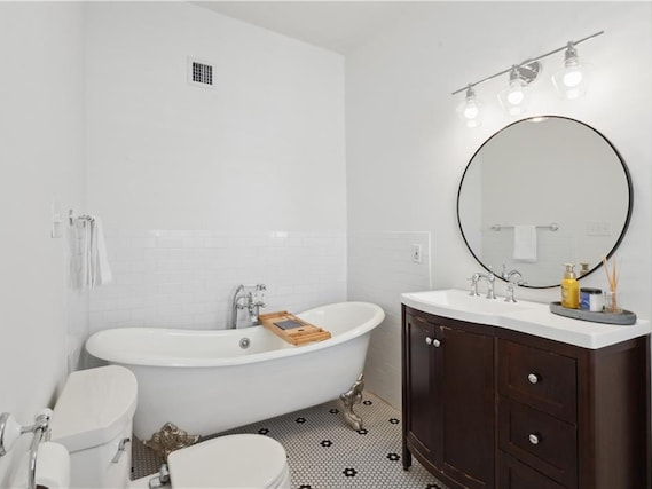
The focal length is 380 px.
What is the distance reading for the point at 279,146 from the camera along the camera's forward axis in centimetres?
312

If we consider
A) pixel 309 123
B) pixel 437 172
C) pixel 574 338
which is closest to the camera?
pixel 574 338

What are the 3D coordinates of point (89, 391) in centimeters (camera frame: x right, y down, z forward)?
(-87, 54, 142)

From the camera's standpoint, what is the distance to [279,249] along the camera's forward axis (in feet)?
10.2

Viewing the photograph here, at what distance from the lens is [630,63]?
5.05 feet

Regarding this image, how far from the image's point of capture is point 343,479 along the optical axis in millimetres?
2010

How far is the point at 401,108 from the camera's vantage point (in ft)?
9.12

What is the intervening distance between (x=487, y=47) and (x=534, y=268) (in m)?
1.29

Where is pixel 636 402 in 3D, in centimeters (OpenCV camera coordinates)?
(121, 62, 144)

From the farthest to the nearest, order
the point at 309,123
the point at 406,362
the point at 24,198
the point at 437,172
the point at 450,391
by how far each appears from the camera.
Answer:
1. the point at 309,123
2. the point at 437,172
3. the point at 406,362
4. the point at 450,391
5. the point at 24,198

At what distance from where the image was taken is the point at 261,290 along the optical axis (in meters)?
2.97

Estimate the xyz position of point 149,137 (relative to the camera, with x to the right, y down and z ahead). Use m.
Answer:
(-1.22, -0.74, 2.65)

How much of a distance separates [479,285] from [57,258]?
2.09m

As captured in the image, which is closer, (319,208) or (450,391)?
(450,391)

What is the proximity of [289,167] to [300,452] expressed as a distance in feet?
6.88

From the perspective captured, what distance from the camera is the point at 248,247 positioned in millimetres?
2978

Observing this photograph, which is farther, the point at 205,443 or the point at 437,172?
the point at 437,172

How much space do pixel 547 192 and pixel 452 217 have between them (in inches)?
24.2

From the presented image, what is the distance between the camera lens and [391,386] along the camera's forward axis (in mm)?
2852

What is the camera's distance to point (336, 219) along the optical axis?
3364mm

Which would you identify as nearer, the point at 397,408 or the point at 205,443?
the point at 205,443

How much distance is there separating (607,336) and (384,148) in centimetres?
206

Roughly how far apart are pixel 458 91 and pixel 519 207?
0.84 m
